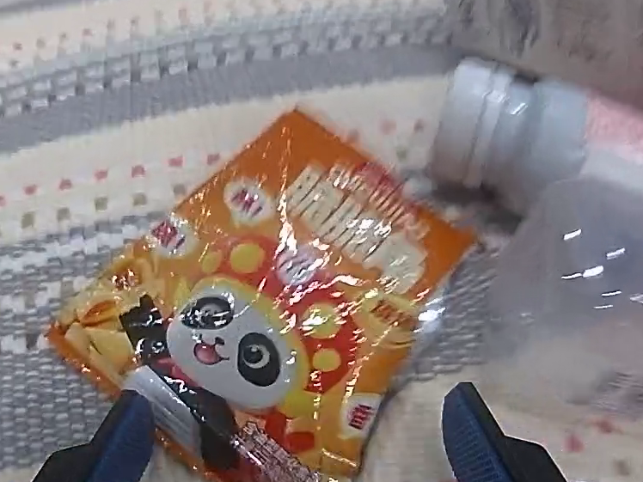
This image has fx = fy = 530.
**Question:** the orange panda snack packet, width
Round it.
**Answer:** Approximately 3 inches

